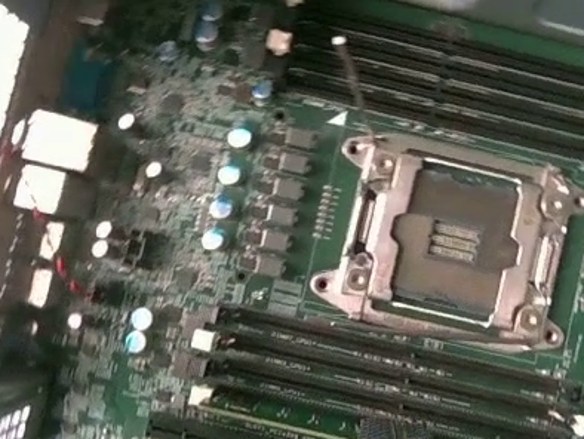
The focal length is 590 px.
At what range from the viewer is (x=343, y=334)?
225 mm

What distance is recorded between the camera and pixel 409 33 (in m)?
0.23

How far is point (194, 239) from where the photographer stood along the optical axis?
0.782ft

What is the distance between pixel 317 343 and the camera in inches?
9.01

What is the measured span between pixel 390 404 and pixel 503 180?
0.10 metres

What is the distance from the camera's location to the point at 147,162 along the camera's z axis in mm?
243

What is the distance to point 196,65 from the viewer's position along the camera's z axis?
9.64 inches

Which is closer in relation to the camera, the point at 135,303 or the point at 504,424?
the point at 504,424

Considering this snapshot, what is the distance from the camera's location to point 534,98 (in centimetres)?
22.9

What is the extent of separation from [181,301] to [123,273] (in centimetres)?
2.6

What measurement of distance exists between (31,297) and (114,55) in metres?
0.10

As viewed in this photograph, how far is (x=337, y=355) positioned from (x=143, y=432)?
3.25 inches

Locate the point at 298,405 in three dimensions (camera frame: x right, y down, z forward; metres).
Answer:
(0.003, 0.073, 0.228)

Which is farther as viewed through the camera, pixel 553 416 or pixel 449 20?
pixel 449 20

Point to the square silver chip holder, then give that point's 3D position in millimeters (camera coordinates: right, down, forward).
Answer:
[454, 239], at (65, 8, 228)

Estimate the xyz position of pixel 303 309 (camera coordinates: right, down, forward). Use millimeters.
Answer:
(5, 36, 232)

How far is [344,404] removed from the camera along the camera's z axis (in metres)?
0.23
